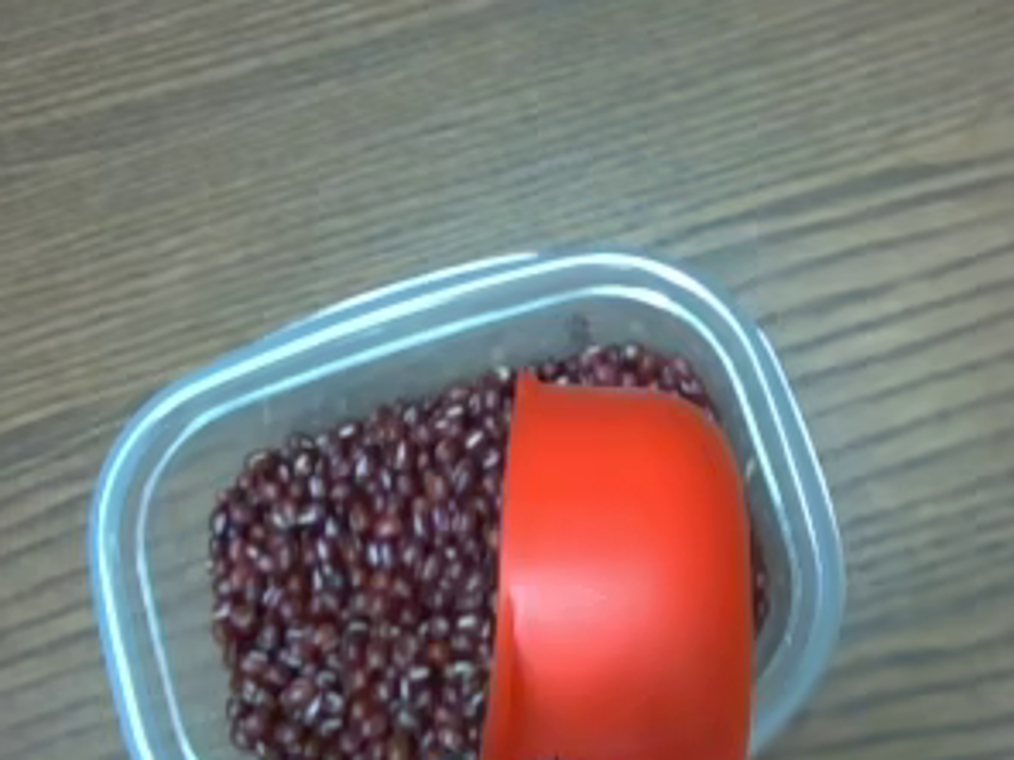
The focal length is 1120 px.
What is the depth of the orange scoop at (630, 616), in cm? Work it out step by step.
Real size ~ 3.0 cm
Edges: (497, 605), (753, 627)
Apparent size = sqrt((753 - 497)**2 + (627 - 605)**2) = 257 px
Distance from the camera = focal length * real size / apparent size = 1120 * 3.0 / 257 = 13.1 cm
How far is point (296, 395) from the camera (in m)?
0.262
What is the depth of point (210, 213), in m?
0.342
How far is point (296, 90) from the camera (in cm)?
34.5
